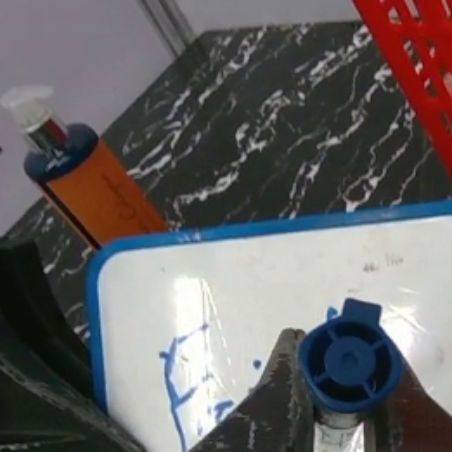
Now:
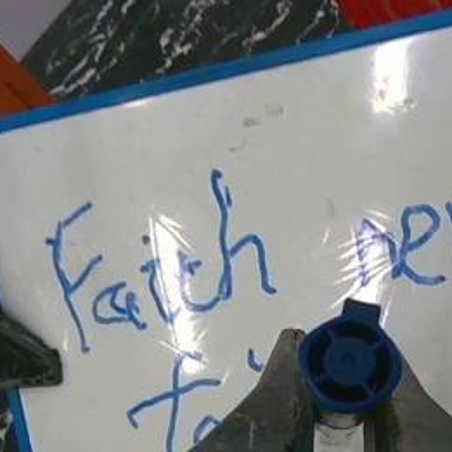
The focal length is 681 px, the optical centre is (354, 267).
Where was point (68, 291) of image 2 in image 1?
[175, 404]
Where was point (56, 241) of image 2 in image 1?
[169, 355]
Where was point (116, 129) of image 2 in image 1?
[240, 259]
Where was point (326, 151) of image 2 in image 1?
[440, 302]
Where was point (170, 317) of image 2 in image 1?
hidden
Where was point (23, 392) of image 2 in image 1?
out of view
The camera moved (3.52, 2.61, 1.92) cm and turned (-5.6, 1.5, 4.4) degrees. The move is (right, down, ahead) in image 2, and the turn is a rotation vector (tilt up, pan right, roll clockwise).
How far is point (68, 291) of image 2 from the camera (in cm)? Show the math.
In image 1: (175, 404)
Lens distortion: small
Without the rotation = (175, 404) rotated by (5.6, -1.5, -4.4) degrees = (167, 350)
Parallax in x = 167 - 68 = 99 px
Pixels from centre = 167 - 354 = -187 px
Depth = (focal length * move right - pixels from centre * move ahead) / parallax = (681 * 3.52 - (-187) * 1.92) / 99 = (2397.12 - (-359.04)) / 99 = 2756.16 / 99 = 27.8 cm
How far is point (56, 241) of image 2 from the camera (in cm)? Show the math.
In image 1: (169, 355)
Lens distortion: small
Without the rotation = (169, 355) rotated by (5.6, -1.5, -4.4) degrees = (156, 303)
Parallax in x = 156 - 56 = 100 px
Pixels from centre = 156 - 354 = -198 px
Depth = (focal length * move right - pixels from centre * move ahead) / parallax = (681 * 3.52 - (-198) * 1.92) / 100 = (2397.12 - (-380.16)) / 100 = 2777.28 / 100 = 27.8 cm
